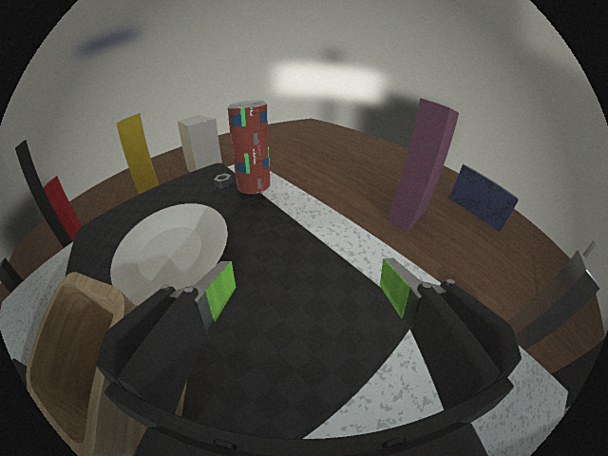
From where the picture was taken, the nut at pixel (222, 182) is about 11.8 inches away.
Looking through the camera, the plate at pixel (168, 251) is about 7.6 inches away.
Between point (501, 301) and the can at pixel (250, 145), the one that comes first in depth is the can at pixel (250, 145).
Of point (145, 294) and point (294, 169), the one farther from the camera is point (294, 169).
The distance between the lens and point (190, 252) is 7.7 inches.
The real-world distance between the plate at pixel (168, 251) and the can at pixel (250, 145) is approximately 6.5 inches.
The direct distance between the nut at pixel (222, 182) and point (501, 301) works out to 81.9 inches.
